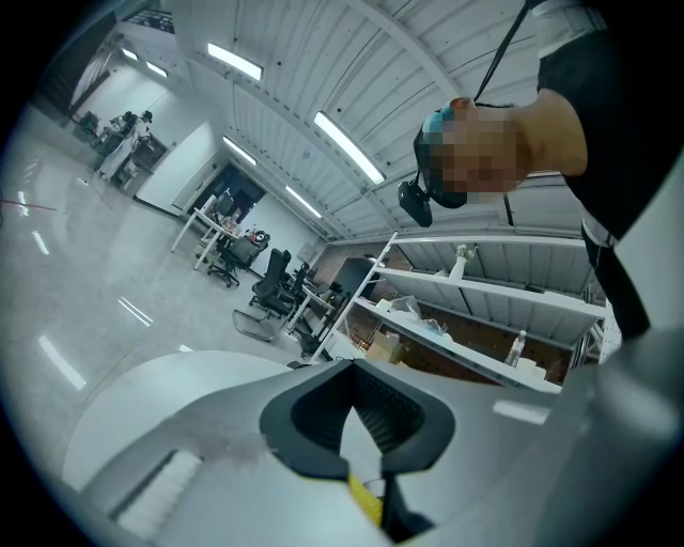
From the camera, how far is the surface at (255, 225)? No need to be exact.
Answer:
4.3 m
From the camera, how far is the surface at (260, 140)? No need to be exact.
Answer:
2.7 m
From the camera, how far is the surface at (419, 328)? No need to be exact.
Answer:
1.0 m
